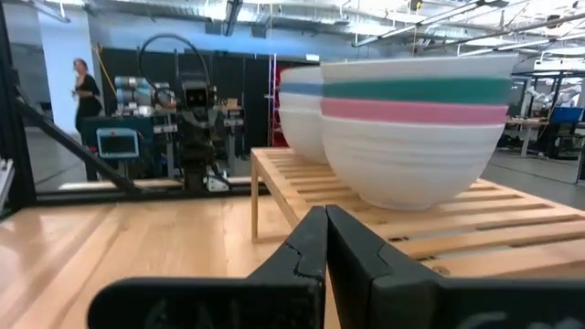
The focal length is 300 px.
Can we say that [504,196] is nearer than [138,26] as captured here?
Yes

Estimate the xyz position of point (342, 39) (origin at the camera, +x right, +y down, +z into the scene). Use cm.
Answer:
(89.2, -231.7, 536.3)

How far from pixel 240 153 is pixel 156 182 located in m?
3.93

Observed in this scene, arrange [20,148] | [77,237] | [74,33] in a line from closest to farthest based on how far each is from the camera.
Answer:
[77,237]
[20,148]
[74,33]

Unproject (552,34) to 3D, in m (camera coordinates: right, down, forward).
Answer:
(4.563, -2.352, 5.193)

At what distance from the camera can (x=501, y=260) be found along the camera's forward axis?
17.6cm

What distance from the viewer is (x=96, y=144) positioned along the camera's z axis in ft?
8.00

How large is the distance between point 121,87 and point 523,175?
531.4 cm

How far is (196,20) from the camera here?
5.07 meters

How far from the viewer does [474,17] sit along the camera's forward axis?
16.293 feet

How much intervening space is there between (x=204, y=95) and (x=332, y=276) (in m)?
0.56

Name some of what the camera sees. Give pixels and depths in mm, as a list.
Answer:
- pink bowl [412,111]: 185 mm
- green bowl [416,90]: 181 mm

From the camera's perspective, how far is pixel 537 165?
5.08 metres

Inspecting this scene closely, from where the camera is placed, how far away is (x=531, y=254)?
7.21 inches

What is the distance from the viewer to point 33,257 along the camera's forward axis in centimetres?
46.0

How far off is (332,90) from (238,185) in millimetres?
618

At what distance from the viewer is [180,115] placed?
1.832ft

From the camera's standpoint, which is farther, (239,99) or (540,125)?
(540,125)
